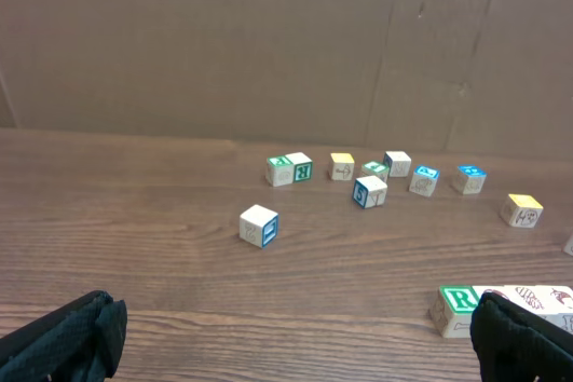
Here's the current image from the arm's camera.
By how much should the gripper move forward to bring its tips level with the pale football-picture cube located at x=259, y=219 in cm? About 24.4 centimetres
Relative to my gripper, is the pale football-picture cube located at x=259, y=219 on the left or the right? Left
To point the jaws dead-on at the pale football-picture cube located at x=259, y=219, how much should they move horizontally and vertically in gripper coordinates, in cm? Left by 2.8 centimetres, then down by 11.8 centimetres
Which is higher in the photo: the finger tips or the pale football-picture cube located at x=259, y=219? The pale football-picture cube located at x=259, y=219
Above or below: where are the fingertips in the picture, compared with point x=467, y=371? Above
